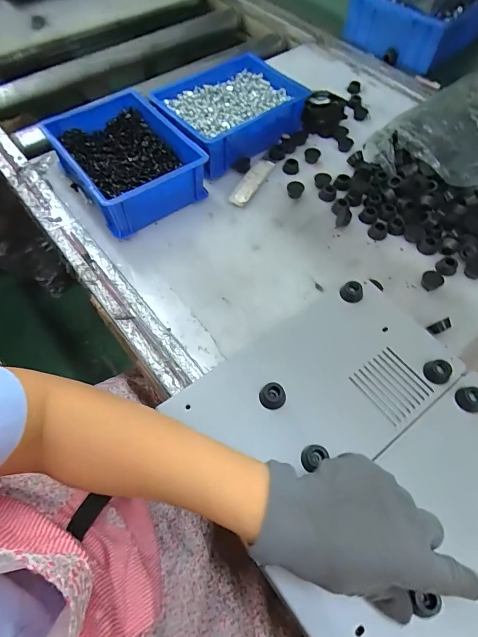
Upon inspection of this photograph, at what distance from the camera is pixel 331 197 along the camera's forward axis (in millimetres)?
517

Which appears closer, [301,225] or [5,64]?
[301,225]

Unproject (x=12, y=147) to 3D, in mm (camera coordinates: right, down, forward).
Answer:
(-343, -260, 560)

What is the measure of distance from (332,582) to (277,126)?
55.5 cm

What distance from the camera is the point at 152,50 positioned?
2.813ft

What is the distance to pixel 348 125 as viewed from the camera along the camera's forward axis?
1.975ft

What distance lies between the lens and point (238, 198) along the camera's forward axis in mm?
512

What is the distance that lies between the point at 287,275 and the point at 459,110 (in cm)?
34.4

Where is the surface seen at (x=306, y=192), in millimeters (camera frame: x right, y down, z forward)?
(96, -179, 527)

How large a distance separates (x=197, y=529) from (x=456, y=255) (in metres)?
0.46

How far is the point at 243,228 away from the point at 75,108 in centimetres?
32.5

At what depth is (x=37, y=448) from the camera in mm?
266

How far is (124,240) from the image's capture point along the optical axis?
478 mm

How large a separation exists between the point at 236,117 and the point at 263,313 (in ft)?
1.05

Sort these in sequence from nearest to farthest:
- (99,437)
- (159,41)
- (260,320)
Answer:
(99,437) → (260,320) → (159,41)

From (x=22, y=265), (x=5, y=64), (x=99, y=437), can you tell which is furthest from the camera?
(x=22, y=265)

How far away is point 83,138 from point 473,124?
1.767 ft

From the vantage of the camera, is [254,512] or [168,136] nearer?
[254,512]

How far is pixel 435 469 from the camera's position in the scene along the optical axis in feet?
1.07

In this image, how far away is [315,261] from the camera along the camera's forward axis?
46.7 centimetres

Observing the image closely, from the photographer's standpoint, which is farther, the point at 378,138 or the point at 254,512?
the point at 378,138

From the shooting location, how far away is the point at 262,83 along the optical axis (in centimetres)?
59.5

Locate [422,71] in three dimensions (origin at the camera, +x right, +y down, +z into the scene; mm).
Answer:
(343, -464, 693)
